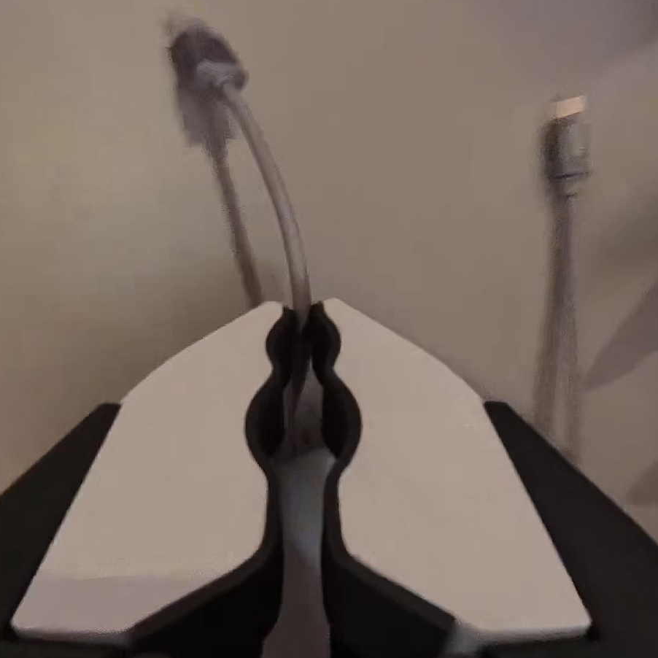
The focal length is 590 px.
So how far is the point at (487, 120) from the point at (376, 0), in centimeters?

6 cm

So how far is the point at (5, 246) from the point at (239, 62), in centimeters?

9 cm

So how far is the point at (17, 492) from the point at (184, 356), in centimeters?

4 cm

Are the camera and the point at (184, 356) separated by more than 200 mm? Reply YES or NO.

NO

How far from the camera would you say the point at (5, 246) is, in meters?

0.16 m

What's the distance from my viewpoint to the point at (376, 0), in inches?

8 in

